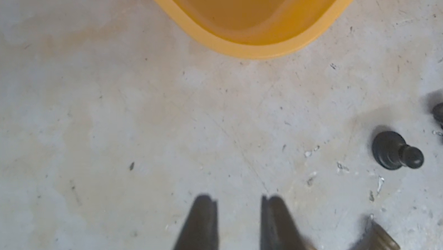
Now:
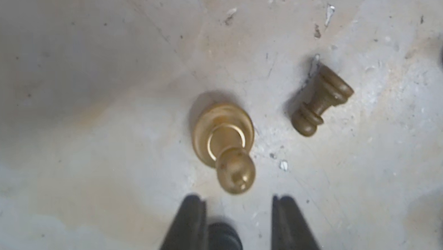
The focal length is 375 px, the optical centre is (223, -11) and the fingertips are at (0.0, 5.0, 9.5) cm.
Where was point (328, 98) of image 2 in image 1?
out of view
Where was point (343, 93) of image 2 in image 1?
[392, 248]
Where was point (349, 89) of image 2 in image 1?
[397, 245]
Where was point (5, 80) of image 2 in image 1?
[162, 208]
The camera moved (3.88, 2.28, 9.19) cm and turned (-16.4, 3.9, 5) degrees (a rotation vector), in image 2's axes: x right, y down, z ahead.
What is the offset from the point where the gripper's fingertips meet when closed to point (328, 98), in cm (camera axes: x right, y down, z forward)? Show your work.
Same point in image 1: out of view, so can't triangulate
Depth ≈ 15.0 cm
Right of the camera ≈ 4.2 cm
Down from the camera ≈ 4.1 cm
From the fingertips = (right, down, depth) − fingertips = (4.2, 4.1, 15.0) − (0.0, 5.0, 9.5) = (4.2, -0.9, 5.5) cm
Is that point where the fingertips would close? no
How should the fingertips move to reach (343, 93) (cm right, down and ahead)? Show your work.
Same point in image 1: (392, 248)
Lens distortion: small, but non-square pixels can throw off triangulation
Depth ≈ 15.0 cm
Right of the camera ≈ 4.8 cm
Down from the camera ≈ 3.9 cm
From the fingertips = (right, down, depth) − fingertips = (4.8, 3.9, 15.0) − (0.0, 5.0, 9.5) = (4.8, -1.1, 5.5) cm
Is that point where the fingertips would close? no
